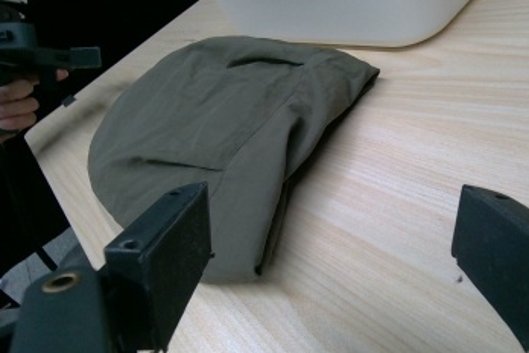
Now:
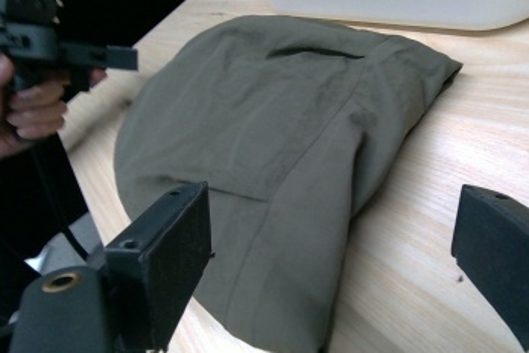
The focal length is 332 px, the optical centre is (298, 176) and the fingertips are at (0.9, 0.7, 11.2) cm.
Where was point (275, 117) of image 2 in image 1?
[231, 110]
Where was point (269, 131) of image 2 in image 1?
[226, 120]
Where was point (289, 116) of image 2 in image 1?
[242, 108]
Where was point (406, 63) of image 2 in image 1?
[335, 67]
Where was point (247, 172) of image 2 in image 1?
[206, 150]
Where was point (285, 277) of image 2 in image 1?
[233, 223]
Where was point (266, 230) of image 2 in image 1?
[220, 191]
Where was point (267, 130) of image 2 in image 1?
[224, 119]
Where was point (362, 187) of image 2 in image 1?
[295, 155]
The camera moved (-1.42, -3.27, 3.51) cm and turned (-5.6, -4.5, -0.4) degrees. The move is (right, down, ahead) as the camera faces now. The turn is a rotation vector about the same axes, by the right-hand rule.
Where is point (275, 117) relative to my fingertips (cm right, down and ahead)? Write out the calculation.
Match in image 1: (231, 110)
Lens distortion: small
Corrected for the turn = (231, 110) rotated by (5.6, 4.5, 0.4) degrees = (257, 76)
Disparity in y = 76 − 117 = -41 px
Pixels from centre = 76 − 176 = -100 px
Depth = (focal length × move down − pixels from centre × move ahead) ÷ disparity = (332 × (-3.27) − (-100) × 3.51) ÷ (-41) = (-1085.64 − (-351)) ÷ (-41) = -734.64 ÷ (-41) = 17.9 cm
Right of the camera = (x − centre x) × depth ÷ focal length = (275 − 298) × 17.9 ÷ 332 = -1.2 cm
Down from the camera = (y − centre y) × depth ÷ focal length = (117 − 176) × 17.9 ÷ 332 = -3.2 cm
From the fingertips = (right, down, depth) − fingertips = (-1.2, -3.2, 17.9) − (0.9, 0.7, 11.2) = (-2.1, -3.9, 6.7) cm
Between the fingers? no
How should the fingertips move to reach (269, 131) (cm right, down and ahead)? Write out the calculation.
Match in image 1: (226, 120)
Lens distortion: small
Corrected for the turn = (226, 120) rotated by (5.6, 4.5, 0.4) degrees = (252, 87)
Disparity in y = 87 − 131 = -44 px
Pixels from centre = 87 − 176 = -89 px
Depth = (focal length × move down − pixels from centre × move ahead) ÷ disparity = (332 × (-3.27) − (-89) × 3.51) ÷ (-44) = (-1085.64 − (-312.39)) ÷ (-44) = -773.25 ÷ (-44) = 17.6 cm
Right of the camera = (x − centre x) × depth ÷ focal length = (269 − 298) × 17.6 ÷ 332 = -1.5 cm
Down from the camera = (y − centre y) × depth ÷ focal length = (131 − 176) × 17.6 ÷ 332 = -2.4 cm
From the fingertips = (right, down, depth) − fingertips = (-1.5, -2.4, 17.6) − (0.9, 0.7, 11.2) = (-2.4, -3.1, 6.4) cm
Between the fingers? no
